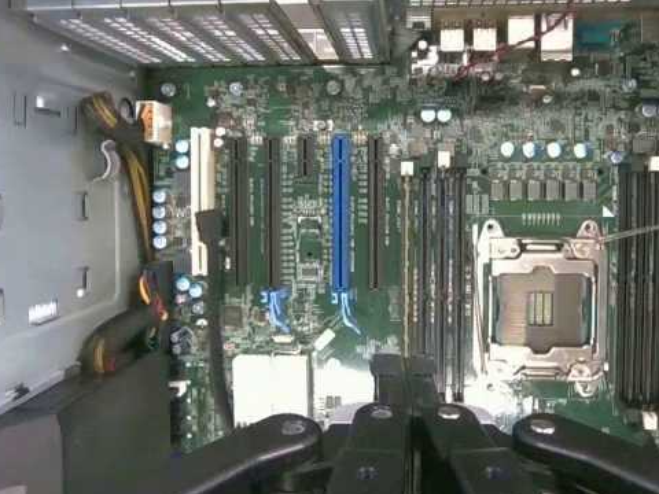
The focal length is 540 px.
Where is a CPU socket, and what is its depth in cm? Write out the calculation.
Pixel: (541, 287)
Endpoints: (539, 378), (542, 239)
Span in the image = √((542 - 539)² + (378 - 239)²) = 139 px
Actual span ≈ 8.1 cm
Distance = focal length · actual span / span in the image = 540 · 8.1 / 139 = 31.5 cm
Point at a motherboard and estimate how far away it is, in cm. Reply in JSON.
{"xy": [490, 216], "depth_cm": 31.5}
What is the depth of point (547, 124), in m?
0.312
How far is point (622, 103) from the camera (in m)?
0.310
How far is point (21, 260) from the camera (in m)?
0.227
